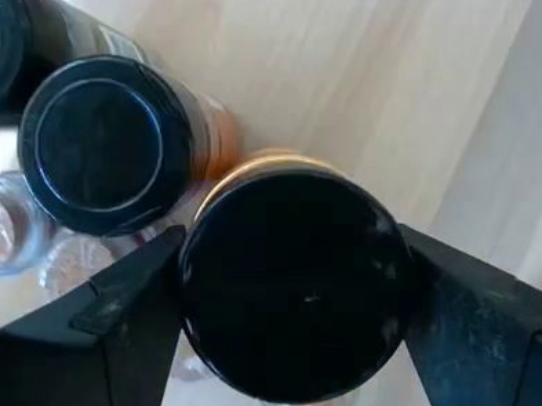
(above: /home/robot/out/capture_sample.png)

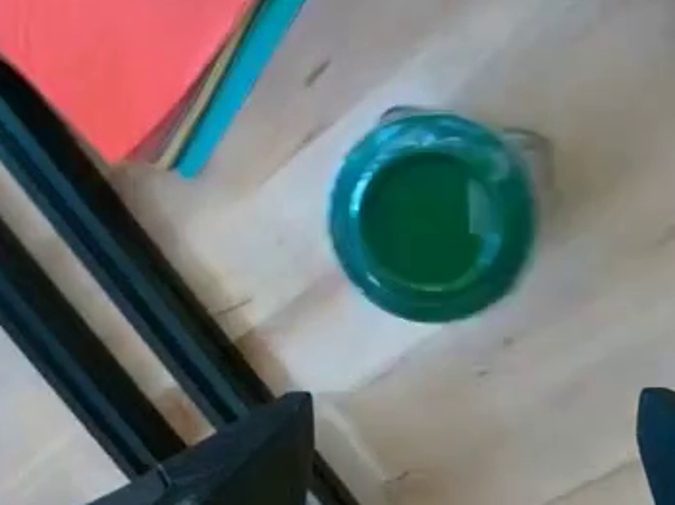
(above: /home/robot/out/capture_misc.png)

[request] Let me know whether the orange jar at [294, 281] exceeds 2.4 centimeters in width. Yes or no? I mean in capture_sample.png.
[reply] Yes.
